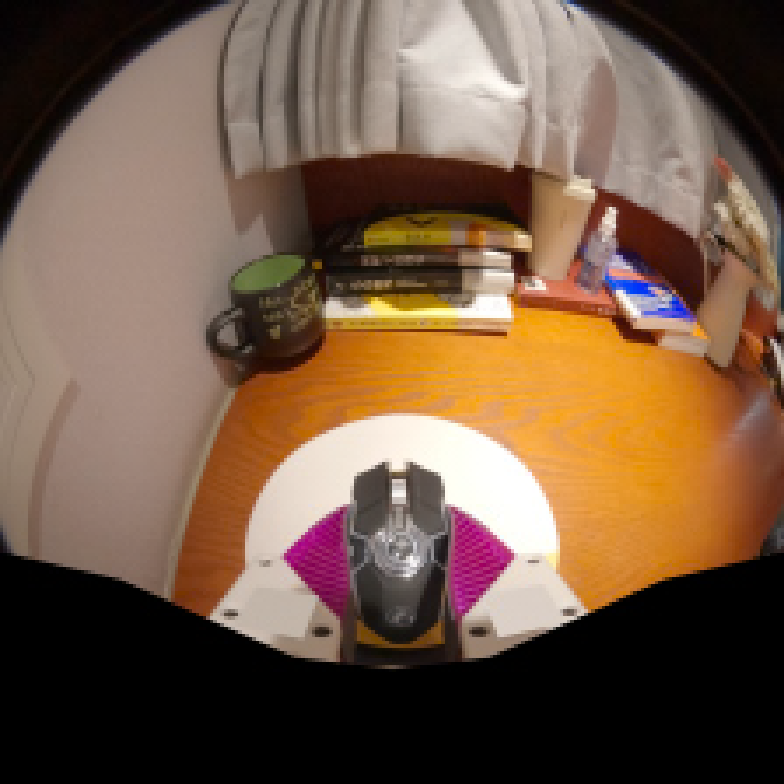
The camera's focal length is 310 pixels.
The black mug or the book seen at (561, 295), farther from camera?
book
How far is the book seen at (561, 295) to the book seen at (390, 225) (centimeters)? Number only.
24.0
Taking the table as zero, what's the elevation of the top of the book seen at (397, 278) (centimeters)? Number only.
5.3
